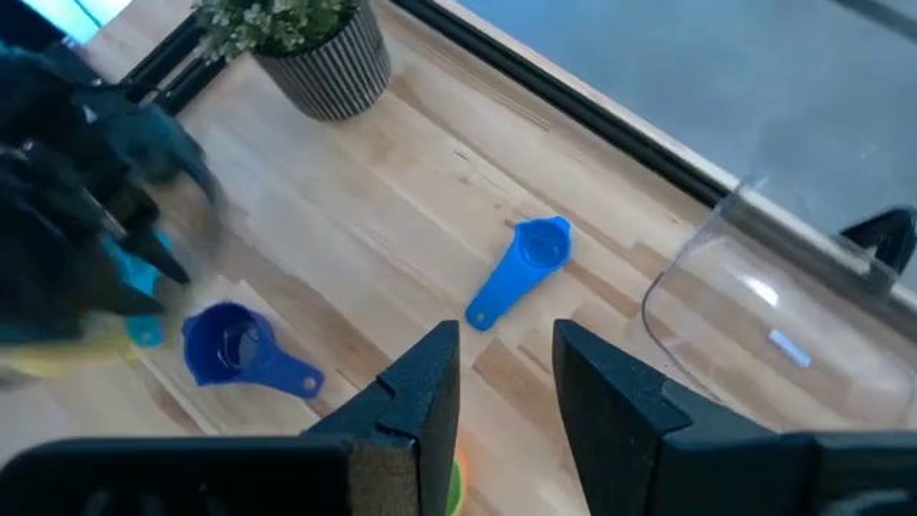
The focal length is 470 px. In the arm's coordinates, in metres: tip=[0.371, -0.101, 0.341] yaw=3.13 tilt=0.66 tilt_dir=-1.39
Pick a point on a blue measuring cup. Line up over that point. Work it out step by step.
Blue measuring cup: at (234, 356)
Spot straight below the gripper: (531, 384)
Gap right in the image ≈ -0.292 m
Gap up in the image ≈ 0.025 m
Image right, in the arm's axes = (cos(yaw), sin(yaw)) = (cos(3.13), sin(3.13)) = (-1.000, 0.012)
Image up, in the arm's axes = (-sin(yaw), cos(yaw)) = (-0.012, -1.000)
Move = gap right × image right + gap up × image up = -0.292 × (-1.000, 0.012) + 0.025 × (-0.012, -1.000) = (0.292, -0.029) m
Goal = tip + move = (0.371, -0.101) + (0.292, -0.029) = (0.663, -0.130) m
Length of the move = √(0.292² + (-0.029)²) = 0.293 m
Lined up already (within 0.02 m)? 0.293 ≥ 0.02, so no
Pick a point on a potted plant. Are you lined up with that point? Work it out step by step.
Potted plant: at (313, 42)
Spot straight below the gripper: (531, 384)
Gap right in the image ≈ -0.185 m
Gap up in the image ≈ 0.296 m
Image right, in the arm's axes = (cos(yaw), sin(yaw)) = (cos(3.13), sin(3.13)) = (-1.000, 0.012)
Image up, in the arm's axes = (-sin(yaw), cos(yaw)) = (-0.012, -1.000)
Move = gap right × image right + gap up × image up = -0.185 × (-1.000, 0.012) + 0.296 × (-0.012, -1.000) = (0.181, -0.298) m
Goal = tip + move = (0.371, -0.101) + (0.181, -0.298) = (0.552, -0.399) m
Length of the move = √(0.181² + (-0.298)²) = 0.349 m
Lined up (within 0.02 m)? 0.349 ≥ 0.02, so no
